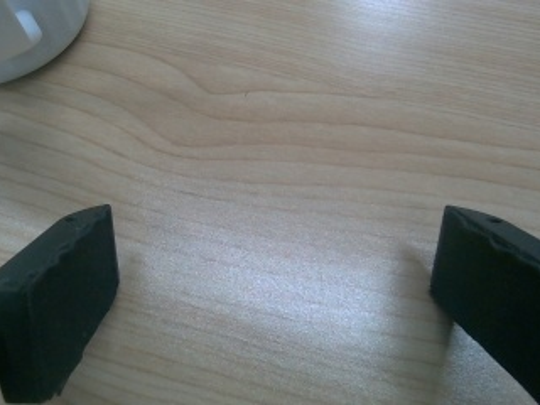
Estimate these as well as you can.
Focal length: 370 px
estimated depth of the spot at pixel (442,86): 14.0cm.
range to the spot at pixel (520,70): 14.6cm.
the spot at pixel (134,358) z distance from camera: 9.1cm.
